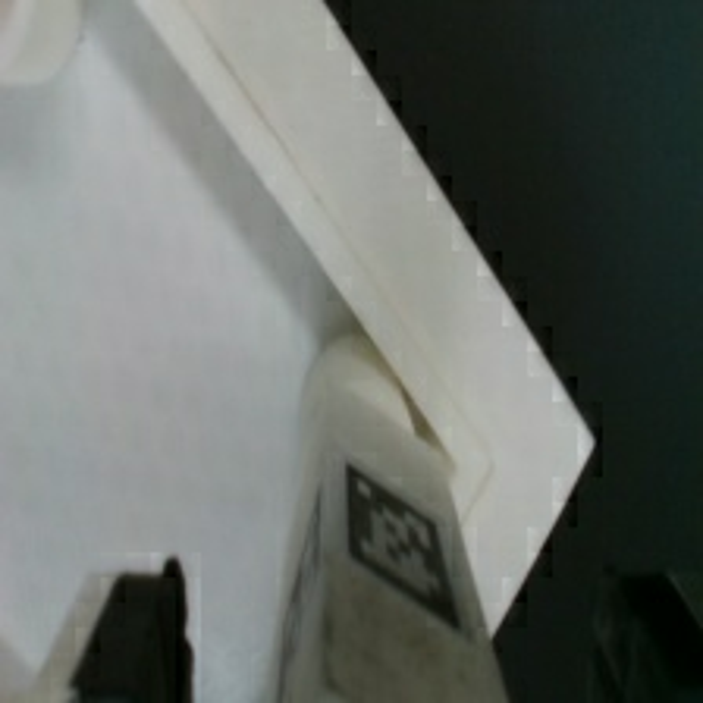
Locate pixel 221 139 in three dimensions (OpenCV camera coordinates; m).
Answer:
(-0.039, -0.033, 0.142)

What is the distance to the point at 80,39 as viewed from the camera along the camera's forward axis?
134 millimetres

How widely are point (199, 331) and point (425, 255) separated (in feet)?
0.232

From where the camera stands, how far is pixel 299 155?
118mm

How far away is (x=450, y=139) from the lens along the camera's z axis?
0.482 ft

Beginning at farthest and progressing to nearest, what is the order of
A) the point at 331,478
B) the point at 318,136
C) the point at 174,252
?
the point at 174,252, the point at 318,136, the point at 331,478

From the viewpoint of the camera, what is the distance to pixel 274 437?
15.7cm

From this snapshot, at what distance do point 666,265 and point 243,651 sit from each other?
0.155 m

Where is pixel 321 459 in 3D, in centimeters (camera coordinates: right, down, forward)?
(-0.7, 1.3, 10.1)

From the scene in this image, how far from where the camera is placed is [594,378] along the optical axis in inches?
6.37

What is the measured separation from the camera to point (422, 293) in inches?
4.93

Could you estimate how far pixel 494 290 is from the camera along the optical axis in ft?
0.414

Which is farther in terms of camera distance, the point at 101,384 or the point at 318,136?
the point at 101,384

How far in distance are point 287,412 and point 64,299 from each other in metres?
0.068

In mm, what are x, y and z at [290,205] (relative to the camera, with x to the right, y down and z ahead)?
(-16, -19, 120)

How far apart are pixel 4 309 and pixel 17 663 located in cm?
6.7

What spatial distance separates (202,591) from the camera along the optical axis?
0.164 m

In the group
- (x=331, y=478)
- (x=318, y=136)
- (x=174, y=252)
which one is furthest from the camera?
(x=174, y=252)

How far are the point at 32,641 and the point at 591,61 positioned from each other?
20.3 centimetres

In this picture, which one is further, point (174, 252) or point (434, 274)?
point (174, 252)

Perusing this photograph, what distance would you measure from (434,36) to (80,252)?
0.108m

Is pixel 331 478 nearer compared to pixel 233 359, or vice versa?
pixel 331 478

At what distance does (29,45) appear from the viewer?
0.395ft
